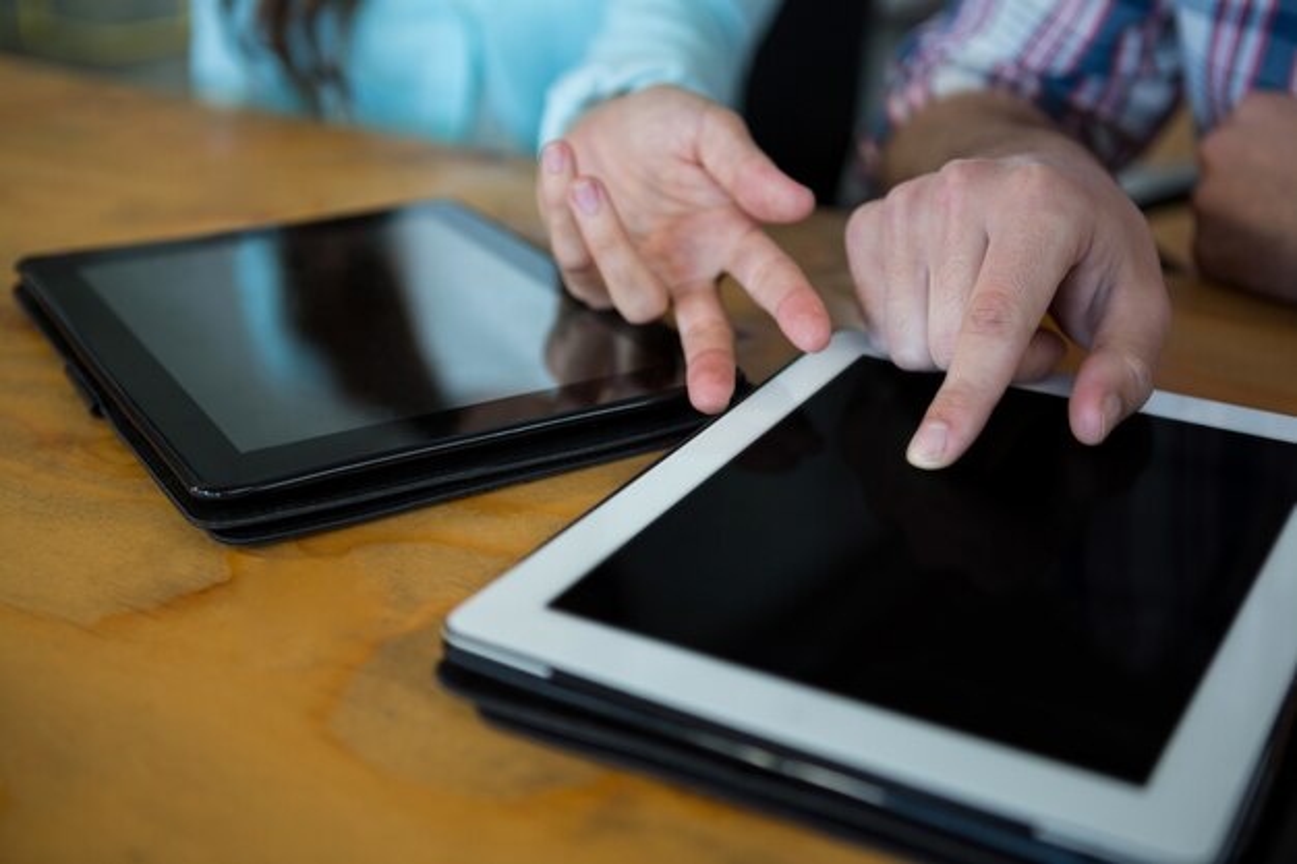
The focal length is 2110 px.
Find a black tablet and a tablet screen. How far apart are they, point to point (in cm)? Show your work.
Black tablet: at (349, 363), depth ~ 71.7 cm
Tablet screen: at (359, 326), depth ~ 74.9 cm
Difference across the image ~ 1.4 cm
Depth difference = 74.9 - 71.7 = 3.2 cm
Total distance = sqrt(difference across the image**2 + depth difference**2) = sqrt(1.4**2 + 3.2**2) = 3.5 cm
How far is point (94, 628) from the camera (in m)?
0.609
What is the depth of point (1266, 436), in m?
0.659
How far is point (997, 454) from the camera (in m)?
0.651
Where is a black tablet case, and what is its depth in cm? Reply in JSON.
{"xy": [394, 477], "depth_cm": 66.3}
